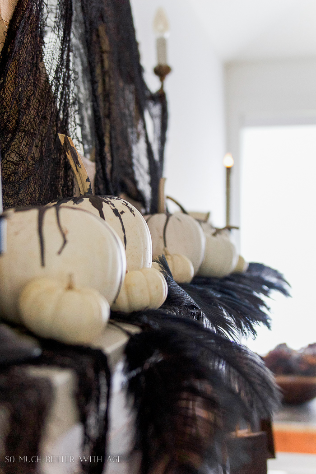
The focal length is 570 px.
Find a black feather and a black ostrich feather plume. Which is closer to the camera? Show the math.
Black feather: at (191, 305), depth ≈ 100.6 cm
Black ostrich feather plume: at (216, 304), depth ≈ 111.0 cm
Depths: 100.6 < 111.0
Closer: black feather
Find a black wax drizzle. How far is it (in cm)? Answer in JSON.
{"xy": [41, 233], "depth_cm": 79.4}
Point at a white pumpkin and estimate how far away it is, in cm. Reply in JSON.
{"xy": [120, 225], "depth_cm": 98.8}
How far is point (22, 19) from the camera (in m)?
1.03
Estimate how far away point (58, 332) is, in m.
0.72
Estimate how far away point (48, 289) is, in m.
0.74
